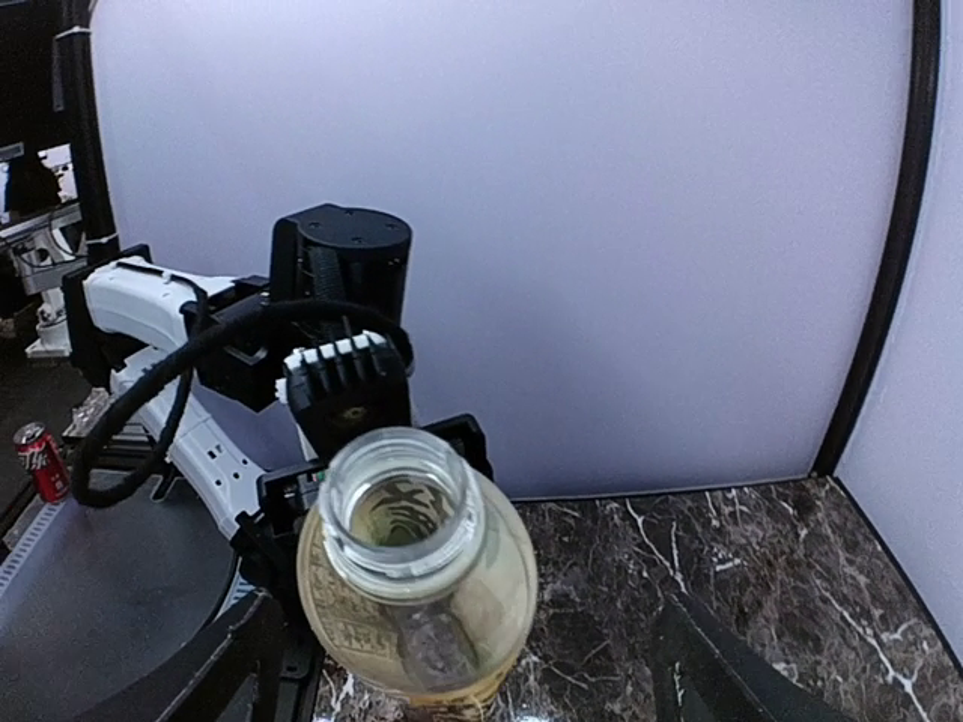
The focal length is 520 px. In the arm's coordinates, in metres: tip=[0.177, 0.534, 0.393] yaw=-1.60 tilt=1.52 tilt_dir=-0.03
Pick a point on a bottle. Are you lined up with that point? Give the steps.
Bottle: at (414, 587)
Where the gripper would land, going straight down: (469, 623)
Gap right in the image: about -0.010 m
Gap up in the image: about 0.001 m
Image right, in the arm's axes = (cos(yaw), sin(yaw)) = (cos(-1.60), sin(-1.60)) = (-0.029, -1.000)
Image up, in the arm's axes = (-sin(yaw), cos(yaw)) = (1.000, -0.029)
Move = gap right * image right + gap up * image up = -0.010 * (-0.029, -1.000) + 0.001 * (1.000, -0.029) = (0.001, 0.010) m
New position = tip + move = (0.177, 0.534) + (0.001, 0.010) = (0.178, 0.544) m
Distance to move = sqrt(0.001^2 + 0.010^2) = 0.010 m
Lined up (within 0.02 m)? 0.010 < 0.02, so yes
